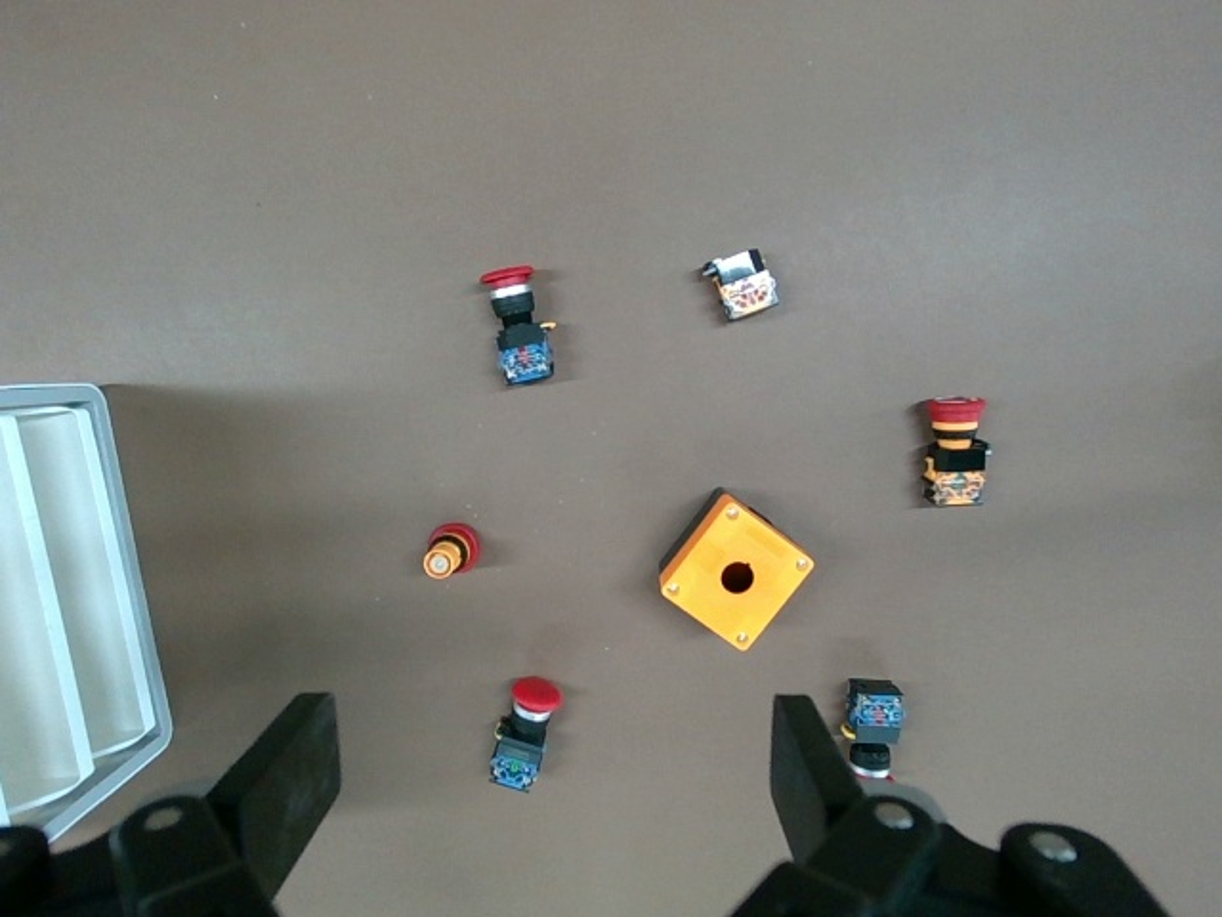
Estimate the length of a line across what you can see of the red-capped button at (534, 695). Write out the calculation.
Physical size ≈ 3.7 cm
Edges: (512, 695), (562, 695)
Size in the image = 562 - 512 = 50 px
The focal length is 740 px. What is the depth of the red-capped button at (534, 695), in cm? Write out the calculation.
Distance = focal length · physical size / size in the image = 740 · 3.7 / 50 = 54.8 cm
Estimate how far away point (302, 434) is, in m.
0.545
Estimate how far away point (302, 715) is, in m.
0.137
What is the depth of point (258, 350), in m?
0.537
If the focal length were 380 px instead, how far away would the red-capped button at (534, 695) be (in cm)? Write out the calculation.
Distance = focal length · physical size / size in the image = 380 · 3.7 / 50 = 28.1 cm
